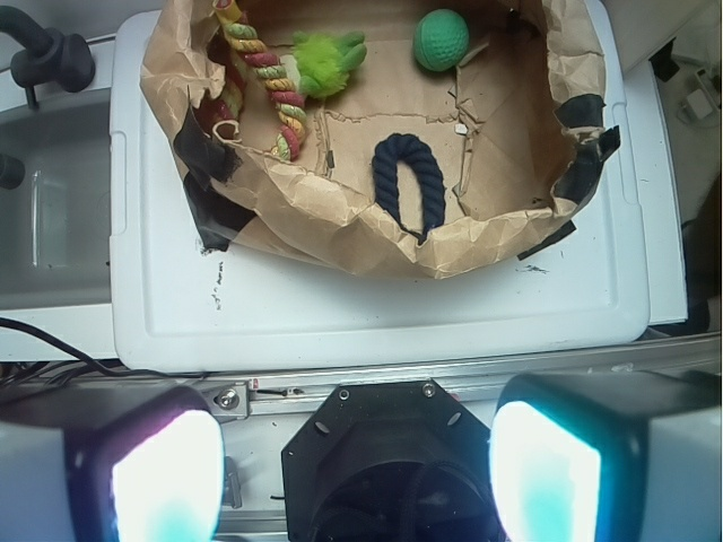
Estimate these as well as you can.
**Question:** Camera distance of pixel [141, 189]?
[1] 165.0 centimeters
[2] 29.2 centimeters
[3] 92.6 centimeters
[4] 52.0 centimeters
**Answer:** [2]

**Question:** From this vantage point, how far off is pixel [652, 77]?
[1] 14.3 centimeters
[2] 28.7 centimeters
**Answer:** [2]

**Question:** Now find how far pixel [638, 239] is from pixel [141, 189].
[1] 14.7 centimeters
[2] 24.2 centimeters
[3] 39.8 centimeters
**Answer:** [3]

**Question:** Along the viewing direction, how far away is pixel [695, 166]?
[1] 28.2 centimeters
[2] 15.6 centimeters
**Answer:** [1]

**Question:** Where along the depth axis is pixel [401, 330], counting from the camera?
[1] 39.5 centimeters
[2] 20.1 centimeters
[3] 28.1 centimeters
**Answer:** [3]

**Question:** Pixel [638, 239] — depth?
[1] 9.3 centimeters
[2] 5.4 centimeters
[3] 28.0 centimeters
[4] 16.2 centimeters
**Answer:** [3]

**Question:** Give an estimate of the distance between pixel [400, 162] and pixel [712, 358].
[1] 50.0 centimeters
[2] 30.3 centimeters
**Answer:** [2]

